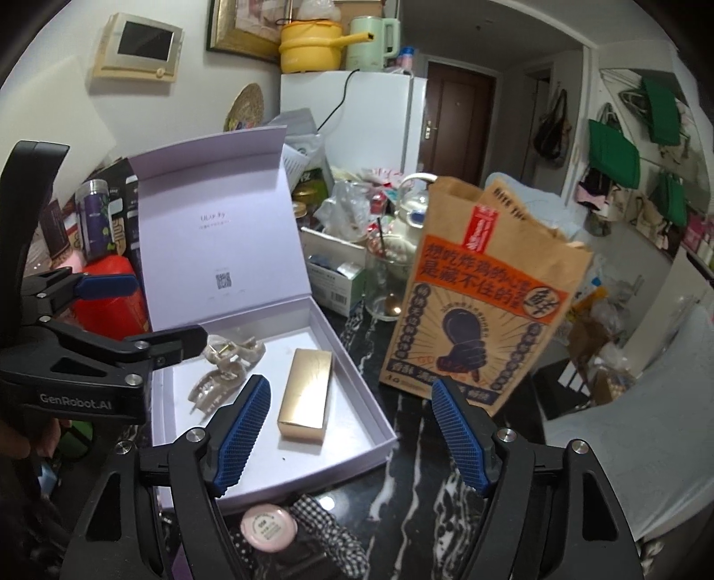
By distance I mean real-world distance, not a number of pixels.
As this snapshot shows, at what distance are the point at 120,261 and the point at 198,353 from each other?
244 mm

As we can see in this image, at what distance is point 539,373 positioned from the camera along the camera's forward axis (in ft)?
3.615

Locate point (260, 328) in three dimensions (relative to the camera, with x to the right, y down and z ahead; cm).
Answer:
(-12.4, 3.3, 36.0)

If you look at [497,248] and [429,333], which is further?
[429,333]

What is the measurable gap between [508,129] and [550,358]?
2.705 m

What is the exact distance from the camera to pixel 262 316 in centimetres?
35.1

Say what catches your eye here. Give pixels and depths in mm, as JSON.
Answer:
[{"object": "pink round compact", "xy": [268, 527], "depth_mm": 174}, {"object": "clip", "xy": [223, 370], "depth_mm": 285}]

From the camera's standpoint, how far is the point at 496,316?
0.735 ft

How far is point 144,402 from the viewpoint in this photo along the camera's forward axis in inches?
3.06

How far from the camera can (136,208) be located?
0.971 ft

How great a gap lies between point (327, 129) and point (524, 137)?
2.605 meters

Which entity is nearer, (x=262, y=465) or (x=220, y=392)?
(x=262, y=465)

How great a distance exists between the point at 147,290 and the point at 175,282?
0.044 meters

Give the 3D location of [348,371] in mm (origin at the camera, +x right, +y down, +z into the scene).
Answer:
(-3, 73, 297)

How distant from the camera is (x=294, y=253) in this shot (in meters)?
0.362

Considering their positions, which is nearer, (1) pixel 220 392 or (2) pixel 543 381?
(1) pixel 220 392

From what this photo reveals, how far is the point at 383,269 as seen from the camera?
39.2 centimetres

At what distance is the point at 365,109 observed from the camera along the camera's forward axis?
758 millimetres
